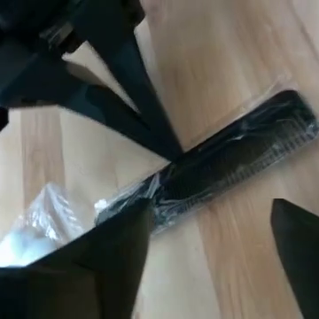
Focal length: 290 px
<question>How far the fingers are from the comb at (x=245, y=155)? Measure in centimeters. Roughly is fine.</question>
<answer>The comb at (x=245, y=155) is 3 centimeters away.</answer>
